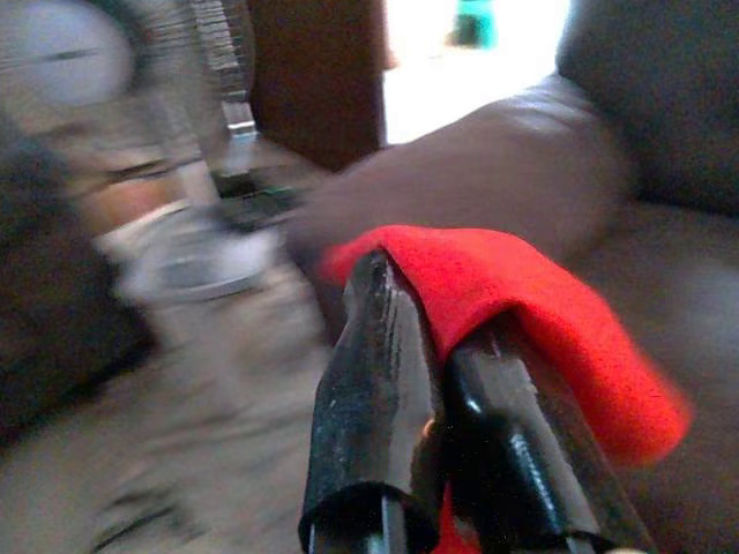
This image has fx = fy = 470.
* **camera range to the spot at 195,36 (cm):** 58
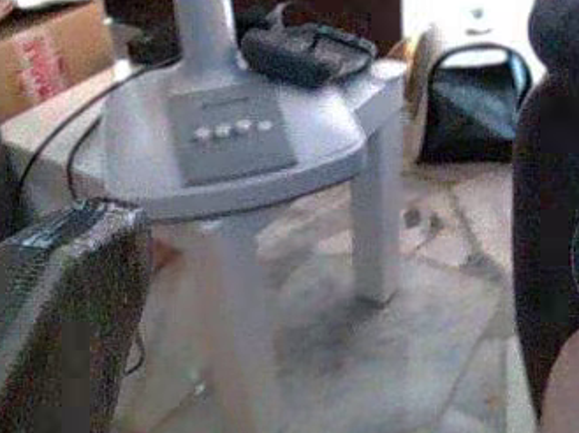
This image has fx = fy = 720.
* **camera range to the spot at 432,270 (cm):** 104
